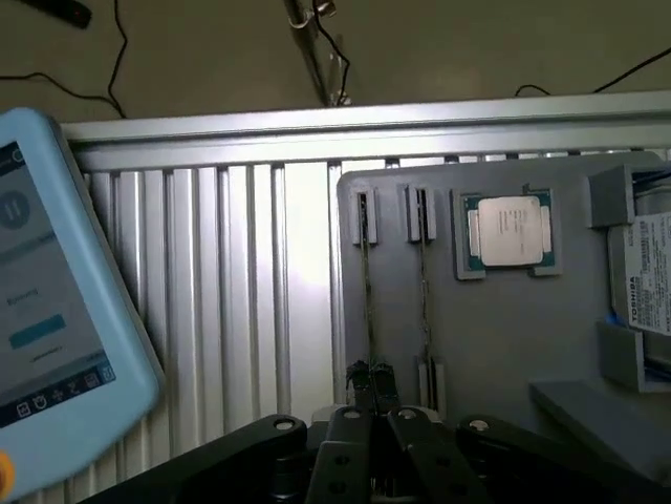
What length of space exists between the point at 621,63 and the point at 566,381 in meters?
1.145

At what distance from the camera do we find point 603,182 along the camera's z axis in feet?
0.802

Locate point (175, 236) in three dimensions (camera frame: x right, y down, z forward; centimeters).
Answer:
(-11.3, -1.4, 29.2)

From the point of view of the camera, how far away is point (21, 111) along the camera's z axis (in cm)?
25.4

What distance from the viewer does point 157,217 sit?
29.2 cm

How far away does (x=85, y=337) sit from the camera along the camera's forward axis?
0.256 meters

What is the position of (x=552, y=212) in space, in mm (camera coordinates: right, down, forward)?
(134, -27, 253)

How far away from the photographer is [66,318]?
25.8cm

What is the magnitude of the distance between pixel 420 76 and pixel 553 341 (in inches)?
38.90

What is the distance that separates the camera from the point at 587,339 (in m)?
0.259

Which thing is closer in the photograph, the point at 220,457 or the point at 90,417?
the point at 220,457

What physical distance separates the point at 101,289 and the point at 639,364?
0.314 meters

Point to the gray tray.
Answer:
(502, 347)

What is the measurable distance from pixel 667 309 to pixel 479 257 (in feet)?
0.313

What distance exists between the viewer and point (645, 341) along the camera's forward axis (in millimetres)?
223

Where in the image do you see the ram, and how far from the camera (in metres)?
[365,284], 0.249 metres

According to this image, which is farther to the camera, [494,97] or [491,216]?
[494,97]

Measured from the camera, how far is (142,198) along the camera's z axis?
0.294m

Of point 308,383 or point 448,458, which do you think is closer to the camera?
point 448,458
